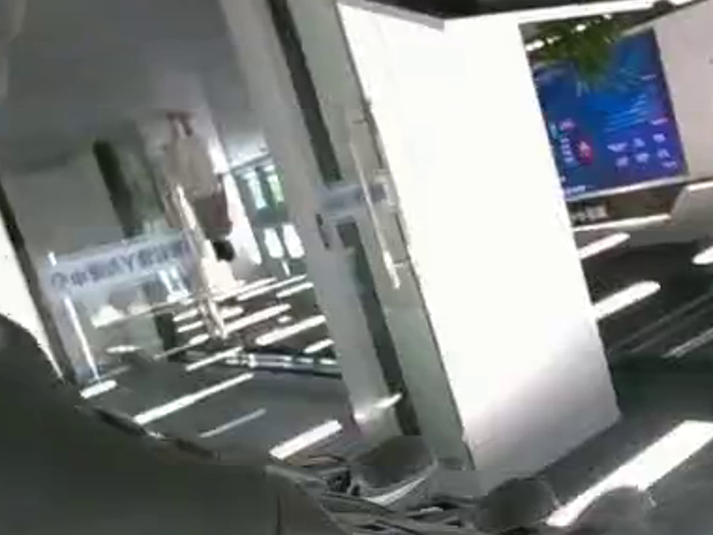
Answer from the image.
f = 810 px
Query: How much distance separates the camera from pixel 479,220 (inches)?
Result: 144.0
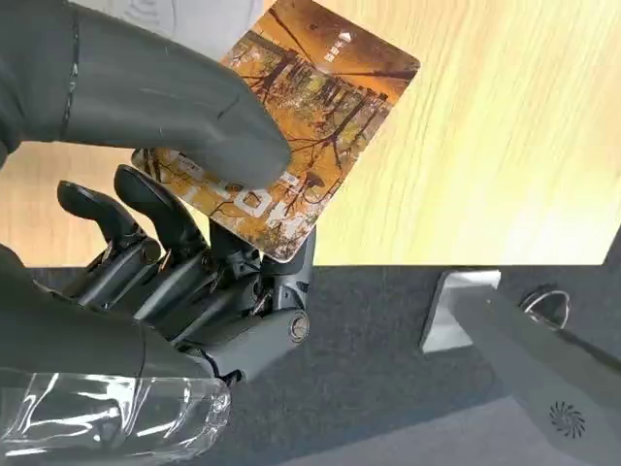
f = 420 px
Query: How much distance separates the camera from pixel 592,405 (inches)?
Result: 43.8
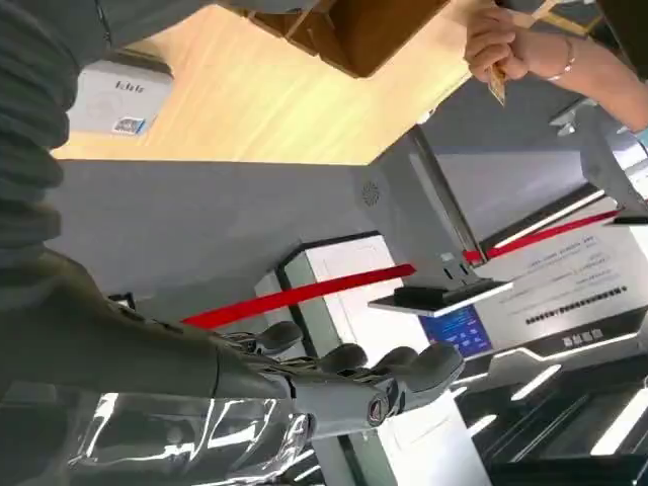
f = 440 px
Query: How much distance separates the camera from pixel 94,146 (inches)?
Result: 18.7
